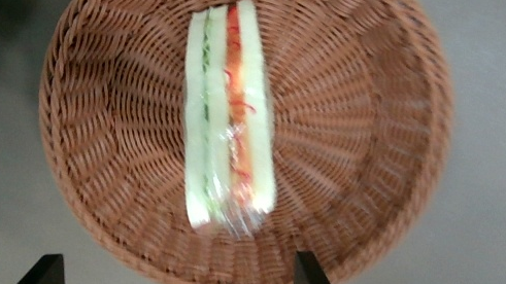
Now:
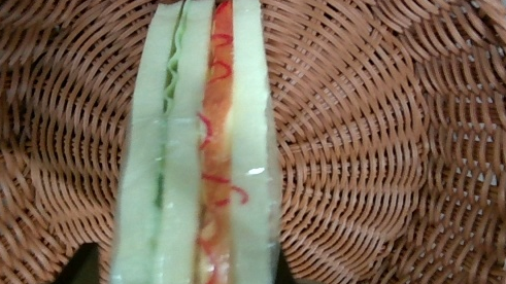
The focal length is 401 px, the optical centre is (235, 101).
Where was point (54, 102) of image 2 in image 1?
[129, 82]
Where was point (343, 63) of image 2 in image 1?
[312, 40]
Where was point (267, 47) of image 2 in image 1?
[262, 33]
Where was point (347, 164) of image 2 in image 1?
[322, 106]
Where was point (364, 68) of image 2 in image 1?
[326, 42]
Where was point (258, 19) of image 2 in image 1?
[254, 15]
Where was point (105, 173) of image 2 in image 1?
[165, 127]
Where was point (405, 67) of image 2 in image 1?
[353, 39]
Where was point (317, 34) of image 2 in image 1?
[294, 23]
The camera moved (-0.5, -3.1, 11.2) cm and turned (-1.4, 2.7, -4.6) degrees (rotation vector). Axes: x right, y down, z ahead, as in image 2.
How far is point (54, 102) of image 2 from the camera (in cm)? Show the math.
Match in image 1: (129, 82)
Lens distortion: small
Without the rotation = (129, 82) rotated by (1.4, -2.7, 4.6) degrees = (111, 63)
Disparity in x = 111 - 54 = 57 px
Pixels from centre = 111 - 235 = -124 px
Depth = (focal length * move right - pixels from centre * move ahead) / disparity = (401 * (-0.5) - (-124) * 11.2) / 57 = (-200.5 - (-1388.8)) / 57 = 1188.3 / 57 = 20.8 cm
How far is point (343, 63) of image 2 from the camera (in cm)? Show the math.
Match in image 1: (312, 40)
Lens distortion: small
Without the rotation = (312, 40) rotated by (1.4, -2.7, 4.6) degrees = (298, 36)
Disparity in x = 298 - 343 = -45 px
Pixels from centre = 298 - 235 = 63 px
Depth = (focal length * move right - pixels from centre * move ahead) / disparity = (401 * (-0.5) - 63 * 11.2) / (-45) = (-200.5 - 705.6) / (-45) = -906.1 / (-45) = 20.1 cm
